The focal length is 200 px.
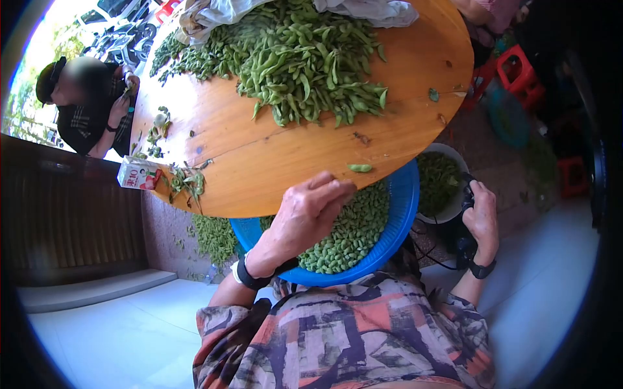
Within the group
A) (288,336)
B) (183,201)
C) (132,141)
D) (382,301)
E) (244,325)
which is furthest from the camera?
(132,141)

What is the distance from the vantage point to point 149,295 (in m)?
0.831

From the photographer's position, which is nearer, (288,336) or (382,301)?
(288,336)

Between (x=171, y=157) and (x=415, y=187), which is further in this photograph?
(x=171, y=157)

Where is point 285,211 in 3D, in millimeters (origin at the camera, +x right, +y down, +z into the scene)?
(-19, 34, 239)

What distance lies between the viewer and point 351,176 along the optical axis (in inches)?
12.27

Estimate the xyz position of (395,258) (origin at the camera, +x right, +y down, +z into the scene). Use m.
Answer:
(0.210, 0.169, 0.386)

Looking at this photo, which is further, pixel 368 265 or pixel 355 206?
pixel 355 206

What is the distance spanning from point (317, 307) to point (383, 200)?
0.969ft

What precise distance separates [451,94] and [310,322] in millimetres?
460

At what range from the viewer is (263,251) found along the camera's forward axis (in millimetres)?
248

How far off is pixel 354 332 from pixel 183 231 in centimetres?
142.9

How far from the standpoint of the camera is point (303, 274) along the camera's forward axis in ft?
1.286

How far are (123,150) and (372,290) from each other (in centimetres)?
110.6

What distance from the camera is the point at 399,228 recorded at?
1.114ft

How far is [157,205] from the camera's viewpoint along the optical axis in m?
1.377

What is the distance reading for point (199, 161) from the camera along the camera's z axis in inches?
14.94

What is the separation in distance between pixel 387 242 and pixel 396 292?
123 mm

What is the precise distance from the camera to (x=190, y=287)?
1088 millimetres

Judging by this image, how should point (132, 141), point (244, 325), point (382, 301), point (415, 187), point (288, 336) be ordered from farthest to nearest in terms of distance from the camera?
point (132, 141), point (415, 187), point (244, 325), point (382, 301), point (288, 336)

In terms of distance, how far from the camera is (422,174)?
722mm

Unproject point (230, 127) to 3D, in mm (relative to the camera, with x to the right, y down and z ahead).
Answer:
(-140, -111, 366)

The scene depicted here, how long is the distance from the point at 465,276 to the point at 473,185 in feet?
0.598
